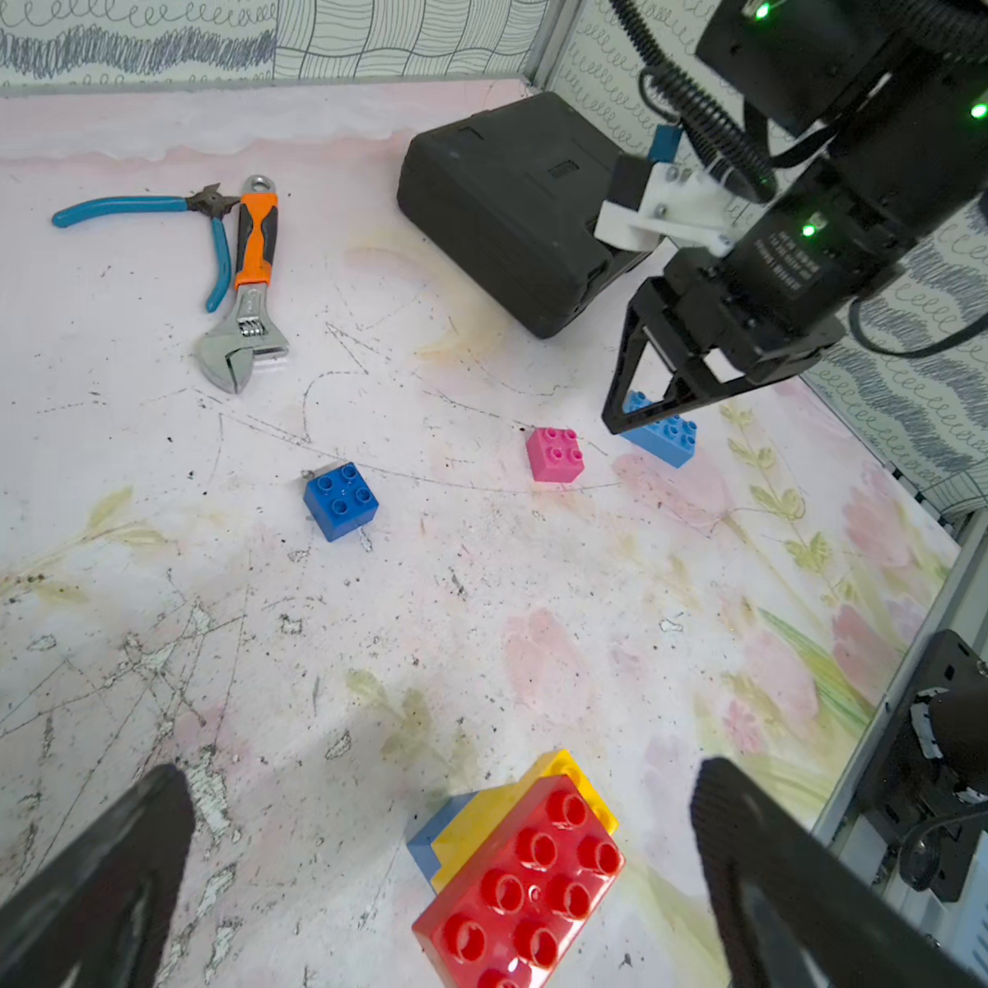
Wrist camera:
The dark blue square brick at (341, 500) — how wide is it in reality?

Around 3.6 centimetres across.

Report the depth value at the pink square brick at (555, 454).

The camera is 39.3 centimetres from the pink square brick at (555, 454).

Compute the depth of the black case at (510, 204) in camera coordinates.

It's 44.5 centimetres away.

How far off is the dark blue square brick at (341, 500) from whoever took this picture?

That's 31.7 centimetres.

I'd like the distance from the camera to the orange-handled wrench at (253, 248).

The depth is 40.0 centimetres.

